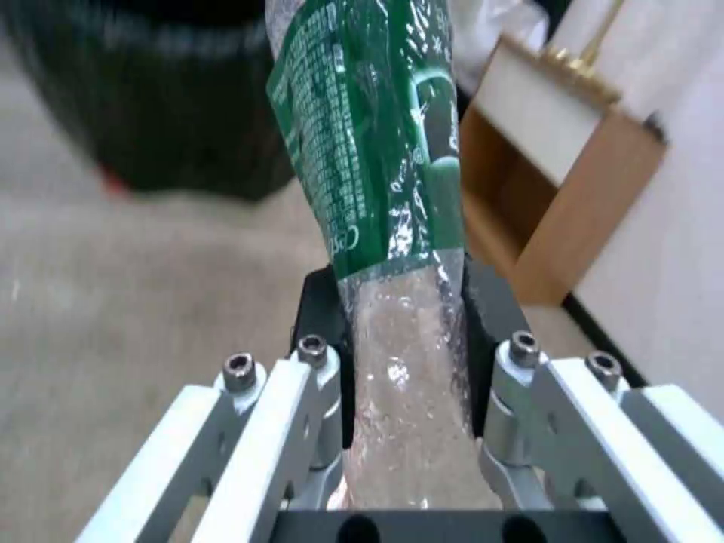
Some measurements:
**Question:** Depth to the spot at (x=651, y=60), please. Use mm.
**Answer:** I'd say 1021 millimetres.

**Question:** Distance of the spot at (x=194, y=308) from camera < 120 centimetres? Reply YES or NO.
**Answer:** YES.

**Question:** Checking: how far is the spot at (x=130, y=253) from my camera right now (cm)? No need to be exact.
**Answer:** I'd say 57 centimetres.

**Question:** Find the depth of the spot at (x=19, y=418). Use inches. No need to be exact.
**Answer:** It's roughly 15 inches from the lens.

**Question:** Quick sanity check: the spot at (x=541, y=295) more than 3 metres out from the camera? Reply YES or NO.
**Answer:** NO.

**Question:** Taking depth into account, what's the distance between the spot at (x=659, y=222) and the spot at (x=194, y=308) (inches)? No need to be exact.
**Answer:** My estimate is 45 inches.

